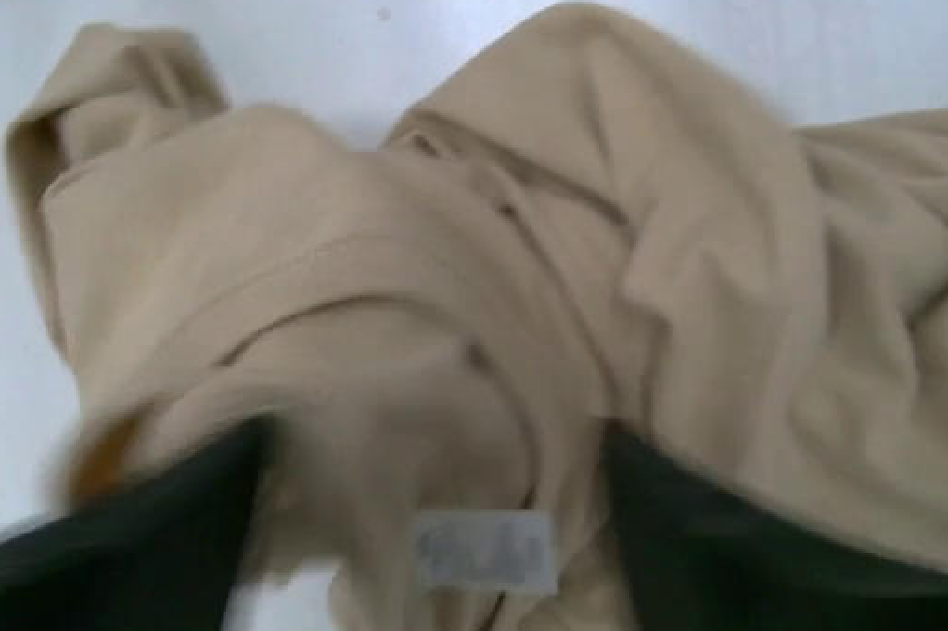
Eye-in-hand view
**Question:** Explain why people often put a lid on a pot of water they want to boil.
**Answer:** A lid keeps heat and steam in, so the water boils faster.

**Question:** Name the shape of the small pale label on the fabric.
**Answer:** a rectangle

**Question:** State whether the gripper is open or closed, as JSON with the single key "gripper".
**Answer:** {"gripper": "open"}

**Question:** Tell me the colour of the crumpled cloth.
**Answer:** beige or tan

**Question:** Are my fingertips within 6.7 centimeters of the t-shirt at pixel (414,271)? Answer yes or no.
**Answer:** Yes

